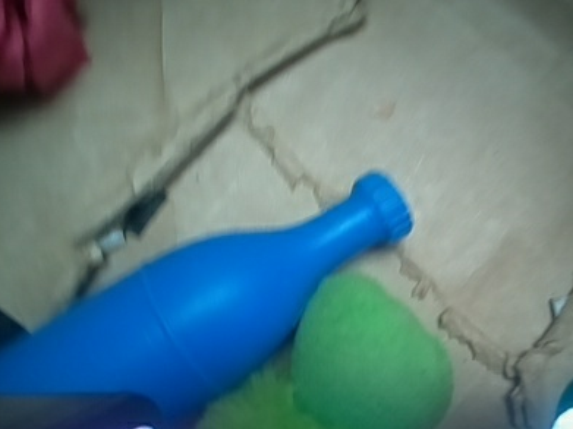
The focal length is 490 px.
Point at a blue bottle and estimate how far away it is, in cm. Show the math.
Pixel: (178, 333)
Opposite edges: (153, 262), (227, 390)
Apparent span = sqrt((227 - 153)^2 + (390 - 262)^2) = 148 px
Actual span ≈ 3.2 cm
Depth = focal length * actual span / apparent span = 490 * 3.2 / 148 = 10.6 cm
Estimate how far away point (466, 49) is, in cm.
13.1
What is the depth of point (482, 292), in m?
0.13
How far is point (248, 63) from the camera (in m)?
0.13
